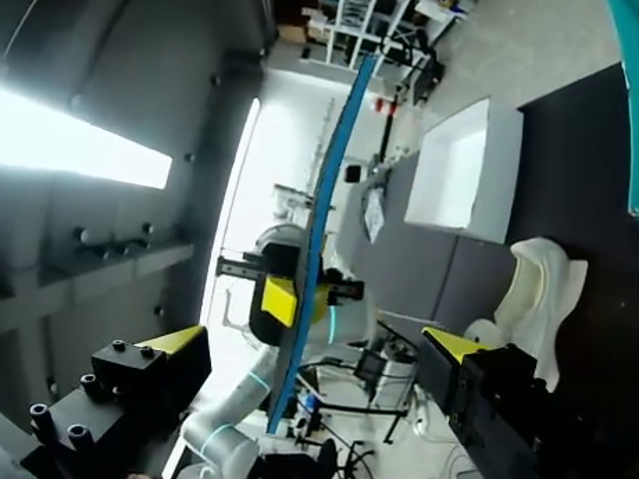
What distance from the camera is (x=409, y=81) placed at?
13.891ft

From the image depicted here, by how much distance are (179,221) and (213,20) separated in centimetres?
348.0

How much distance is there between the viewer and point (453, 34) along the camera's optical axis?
270.7 cm

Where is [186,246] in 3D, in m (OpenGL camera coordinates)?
(-2.200, -0.127, -4.545)

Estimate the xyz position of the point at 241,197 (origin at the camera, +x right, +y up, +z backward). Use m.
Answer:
(-1.323, 0.699, -4.811)

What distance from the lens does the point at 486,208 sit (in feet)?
1.640

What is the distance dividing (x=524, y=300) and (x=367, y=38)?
428.9cm

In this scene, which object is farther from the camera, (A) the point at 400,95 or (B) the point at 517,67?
(A) the point at 400,95

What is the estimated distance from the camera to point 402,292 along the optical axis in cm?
100.5

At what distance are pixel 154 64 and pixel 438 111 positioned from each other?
11.537 ft

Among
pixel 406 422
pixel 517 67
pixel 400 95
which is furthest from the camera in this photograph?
pixel 400 95

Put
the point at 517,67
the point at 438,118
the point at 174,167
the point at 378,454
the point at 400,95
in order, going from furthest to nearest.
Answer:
the point at 400,95, the point at 174,167, the point at 438,118, the point at 378,454, the point at 517,67

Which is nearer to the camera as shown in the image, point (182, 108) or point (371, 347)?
point (371, 347)

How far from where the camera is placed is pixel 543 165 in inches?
16.32

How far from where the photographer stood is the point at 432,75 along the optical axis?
9.994 feet

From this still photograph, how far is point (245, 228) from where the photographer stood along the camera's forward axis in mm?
4839

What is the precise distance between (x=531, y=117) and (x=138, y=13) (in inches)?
141.31

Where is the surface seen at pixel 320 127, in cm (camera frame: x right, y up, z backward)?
(1.3, 188.3, -468.4)

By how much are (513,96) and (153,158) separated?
2803 millimetres

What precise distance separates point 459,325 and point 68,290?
9.476ft

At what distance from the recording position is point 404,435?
188.2 centimetres

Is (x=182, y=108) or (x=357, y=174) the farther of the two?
(x=182, y=108)

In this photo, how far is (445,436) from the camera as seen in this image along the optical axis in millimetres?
1428
